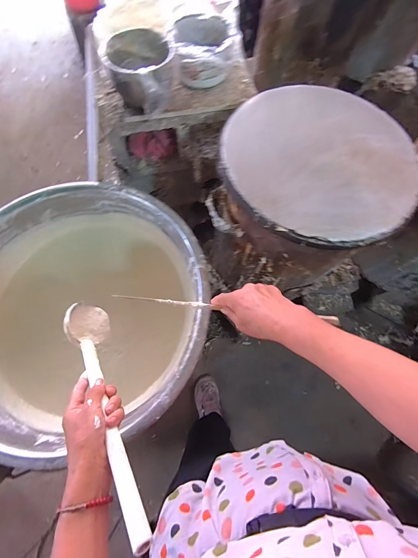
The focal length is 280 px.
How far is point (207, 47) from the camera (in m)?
0.607
